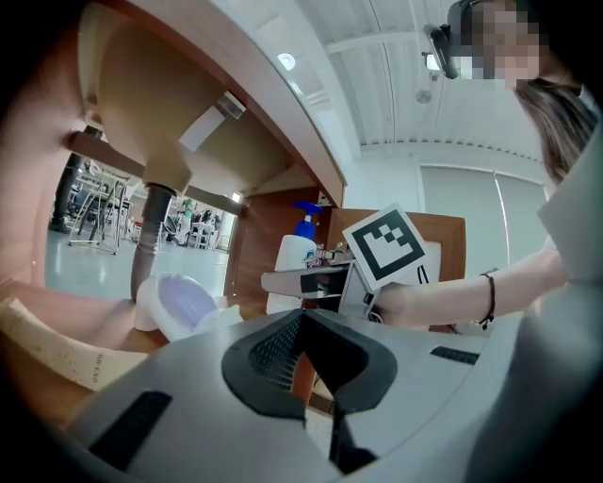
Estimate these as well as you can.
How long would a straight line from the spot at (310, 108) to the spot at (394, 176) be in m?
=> 2.67 m
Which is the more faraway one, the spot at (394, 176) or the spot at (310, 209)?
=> the spot at (394, 176)
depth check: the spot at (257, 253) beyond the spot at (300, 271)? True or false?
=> true
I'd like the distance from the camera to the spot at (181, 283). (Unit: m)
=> 0.14 m
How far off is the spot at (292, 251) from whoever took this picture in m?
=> 0.19 m
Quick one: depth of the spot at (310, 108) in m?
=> 0.16 m
